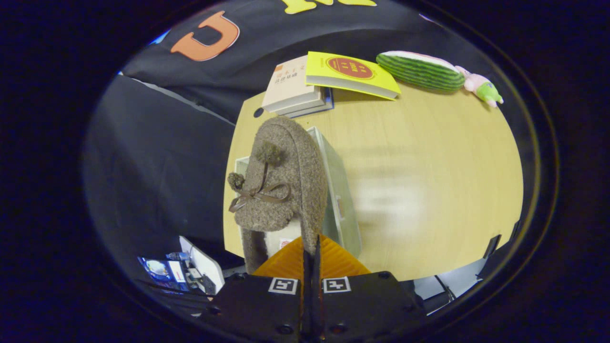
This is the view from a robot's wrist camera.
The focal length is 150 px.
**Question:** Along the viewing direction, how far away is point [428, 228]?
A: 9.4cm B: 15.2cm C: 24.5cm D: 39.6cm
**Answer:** C

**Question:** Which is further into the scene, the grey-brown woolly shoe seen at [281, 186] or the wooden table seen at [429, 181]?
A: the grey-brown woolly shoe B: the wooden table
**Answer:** B

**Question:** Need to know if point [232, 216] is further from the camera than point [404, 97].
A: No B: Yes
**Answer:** B

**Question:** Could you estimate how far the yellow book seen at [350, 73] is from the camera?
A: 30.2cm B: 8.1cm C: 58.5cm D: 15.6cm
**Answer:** A

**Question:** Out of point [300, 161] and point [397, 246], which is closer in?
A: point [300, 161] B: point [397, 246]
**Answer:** A

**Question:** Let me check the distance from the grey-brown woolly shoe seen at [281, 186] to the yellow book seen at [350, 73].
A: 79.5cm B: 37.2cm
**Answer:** B

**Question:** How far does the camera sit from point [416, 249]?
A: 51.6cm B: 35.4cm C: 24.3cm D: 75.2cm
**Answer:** C

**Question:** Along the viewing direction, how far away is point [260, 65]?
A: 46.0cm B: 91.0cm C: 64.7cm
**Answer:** A

